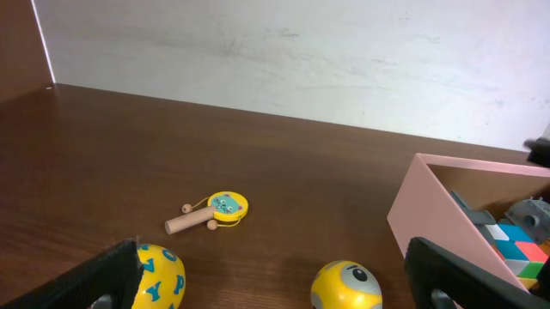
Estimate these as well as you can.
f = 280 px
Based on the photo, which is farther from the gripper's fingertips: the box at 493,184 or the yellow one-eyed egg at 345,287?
The box.
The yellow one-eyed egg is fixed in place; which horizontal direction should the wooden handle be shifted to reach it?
Right.
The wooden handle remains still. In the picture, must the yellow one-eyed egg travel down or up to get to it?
Up.
